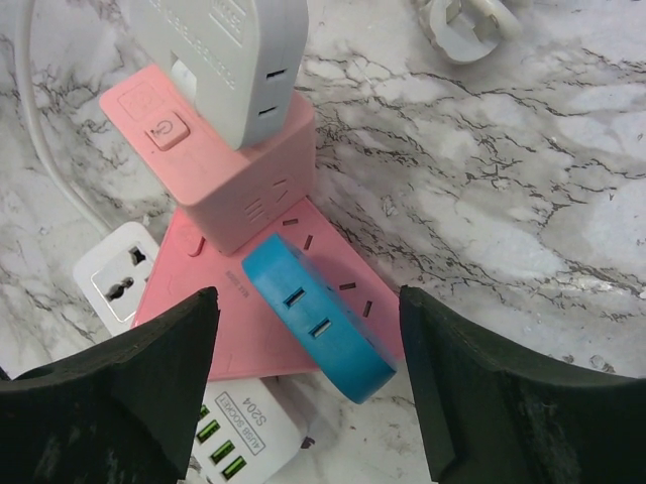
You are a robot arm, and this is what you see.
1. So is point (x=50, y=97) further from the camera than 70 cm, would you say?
no
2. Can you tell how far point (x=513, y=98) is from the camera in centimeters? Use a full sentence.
The camera sees point (x=513, y=98) at a depth of 19.0 cm.
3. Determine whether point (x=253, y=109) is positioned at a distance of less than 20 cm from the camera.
yes
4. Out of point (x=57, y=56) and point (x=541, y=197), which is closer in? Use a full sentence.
Looking at point (x=57, y=56) and point (x=541, y=197), the camera sits closer to point (x=541, y=197).
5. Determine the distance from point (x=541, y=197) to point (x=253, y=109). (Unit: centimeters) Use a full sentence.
The actual distance between point (x=541, y=197) and point (x=253, y=109) is close to 14.5 cm.
